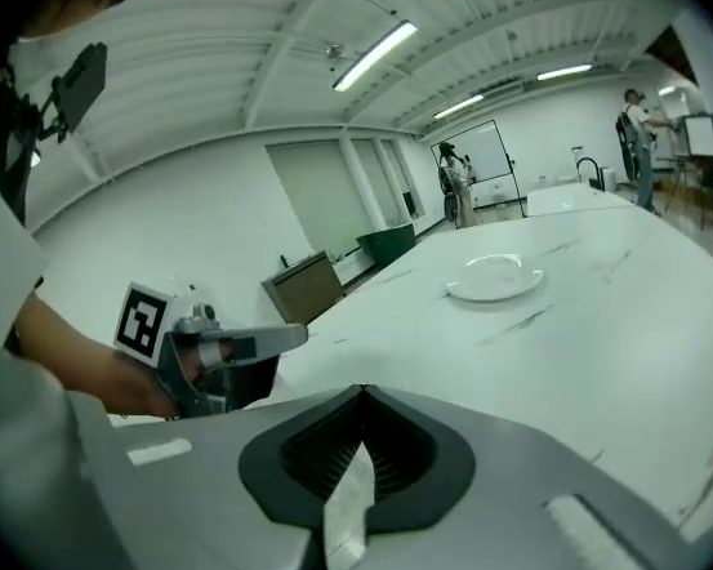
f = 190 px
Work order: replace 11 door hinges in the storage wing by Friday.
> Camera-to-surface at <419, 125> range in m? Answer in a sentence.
The z-distance from the camera to the surface at <419, 125> is 4.30 metres.
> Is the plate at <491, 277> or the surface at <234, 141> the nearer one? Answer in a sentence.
When the plate at <491, 277> and the surface at <234, 141> are compared by distance to the camera, the closer is the plate at <491, 277>.
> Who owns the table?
The photo can't tell that.
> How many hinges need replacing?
11 door hinges
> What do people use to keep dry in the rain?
An umbrella or raincoat
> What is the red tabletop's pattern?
The tabletop isn't red; it is white with dark, marble-like veins.
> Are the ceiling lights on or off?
The ceiling lights are on.
